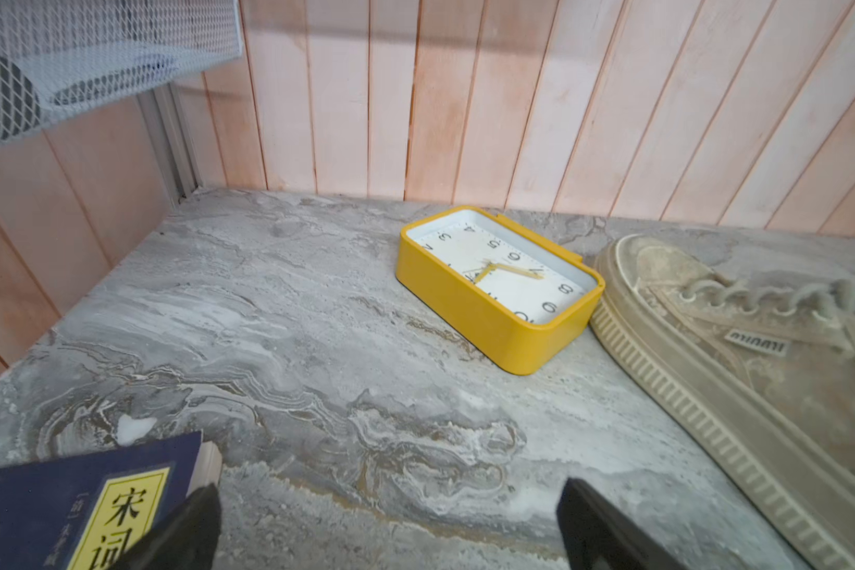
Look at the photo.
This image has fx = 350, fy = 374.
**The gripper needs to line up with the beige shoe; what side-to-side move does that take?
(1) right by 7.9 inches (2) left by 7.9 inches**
(1) right by 7.9 inches

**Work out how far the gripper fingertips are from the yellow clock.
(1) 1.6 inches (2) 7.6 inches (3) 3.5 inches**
(2) 7.6 inches

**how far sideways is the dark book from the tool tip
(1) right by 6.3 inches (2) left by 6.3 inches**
(2) left by 6.3 inches

